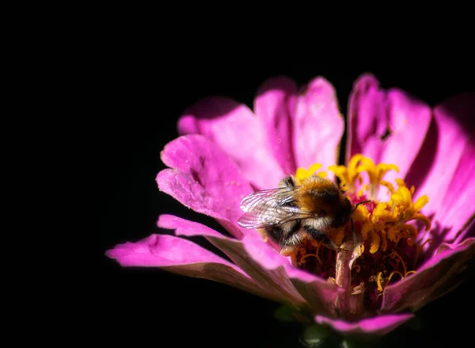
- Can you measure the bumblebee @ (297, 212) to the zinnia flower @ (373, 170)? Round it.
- 2 cm
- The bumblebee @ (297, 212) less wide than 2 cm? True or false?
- true
